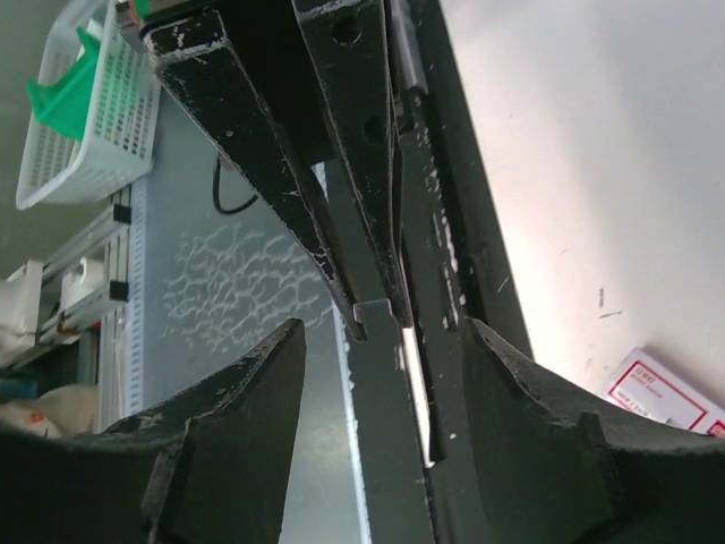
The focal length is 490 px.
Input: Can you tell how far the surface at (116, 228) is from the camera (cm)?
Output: around 74.5 centimetres
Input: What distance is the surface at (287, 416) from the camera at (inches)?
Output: around 4.6 inches
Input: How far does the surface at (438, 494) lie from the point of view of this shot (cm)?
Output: around 34.6 centimetres
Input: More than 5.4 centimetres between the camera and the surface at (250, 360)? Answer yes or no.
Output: yes
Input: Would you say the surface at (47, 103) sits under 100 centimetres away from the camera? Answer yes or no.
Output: yes
